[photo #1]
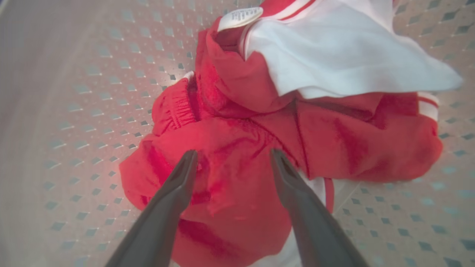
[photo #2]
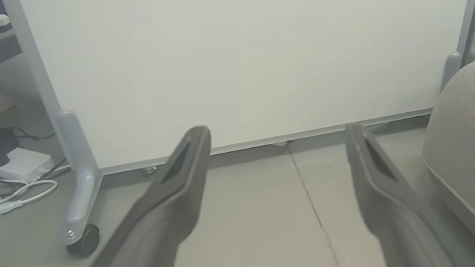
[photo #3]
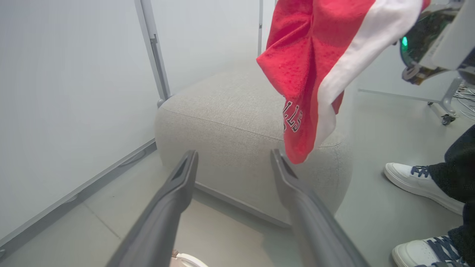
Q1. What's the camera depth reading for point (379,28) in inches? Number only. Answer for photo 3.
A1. 5.2

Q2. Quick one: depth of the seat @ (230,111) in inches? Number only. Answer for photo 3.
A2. 17.7

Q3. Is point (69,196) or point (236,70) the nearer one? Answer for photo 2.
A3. point (236,70)

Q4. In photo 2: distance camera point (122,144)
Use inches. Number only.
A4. 31.3

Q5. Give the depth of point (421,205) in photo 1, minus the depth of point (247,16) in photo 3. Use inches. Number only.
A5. -50.5

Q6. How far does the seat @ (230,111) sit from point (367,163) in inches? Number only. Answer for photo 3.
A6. 26.6

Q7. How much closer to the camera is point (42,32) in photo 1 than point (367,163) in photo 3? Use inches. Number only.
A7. 27.1

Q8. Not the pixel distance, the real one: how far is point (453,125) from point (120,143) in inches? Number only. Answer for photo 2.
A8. 26.5

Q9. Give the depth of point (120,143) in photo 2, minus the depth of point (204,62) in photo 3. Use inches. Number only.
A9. -10.7

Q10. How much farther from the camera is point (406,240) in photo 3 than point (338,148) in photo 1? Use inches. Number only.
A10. 14.9

